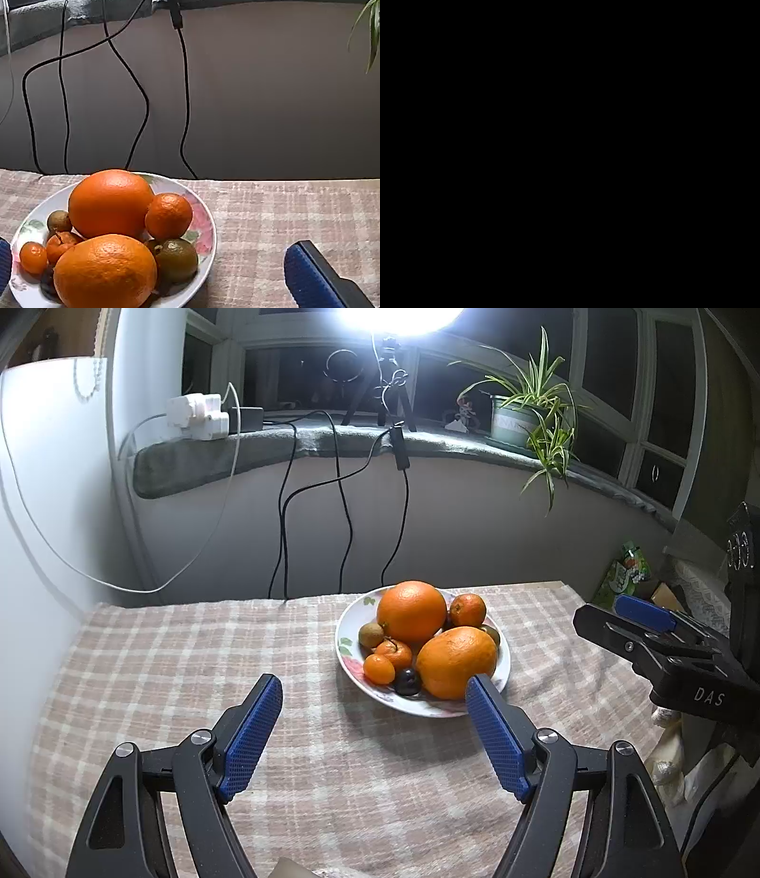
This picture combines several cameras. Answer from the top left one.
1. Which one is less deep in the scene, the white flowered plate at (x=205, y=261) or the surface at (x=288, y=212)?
white flowered plate at (x=205, y=261)
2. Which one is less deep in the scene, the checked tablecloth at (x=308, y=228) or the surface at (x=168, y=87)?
checked tablecloth at (x=308, y=228)
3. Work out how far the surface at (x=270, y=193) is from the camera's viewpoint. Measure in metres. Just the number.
0.346
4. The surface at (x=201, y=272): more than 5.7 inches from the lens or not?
yes
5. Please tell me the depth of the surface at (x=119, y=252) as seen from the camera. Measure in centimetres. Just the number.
20.7
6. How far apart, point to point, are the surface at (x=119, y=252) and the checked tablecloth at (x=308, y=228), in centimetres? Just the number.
18.2
